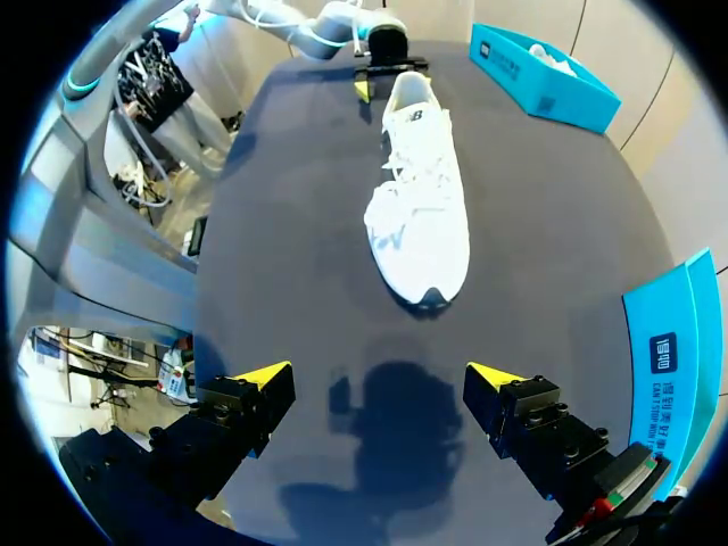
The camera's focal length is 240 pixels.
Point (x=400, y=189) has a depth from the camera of 212 millimeters.
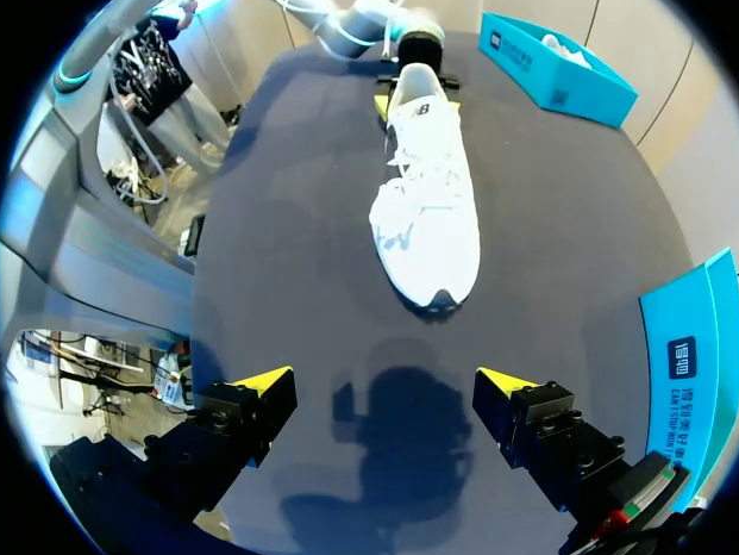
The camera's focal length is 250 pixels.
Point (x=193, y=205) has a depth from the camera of 1459 millimeters.
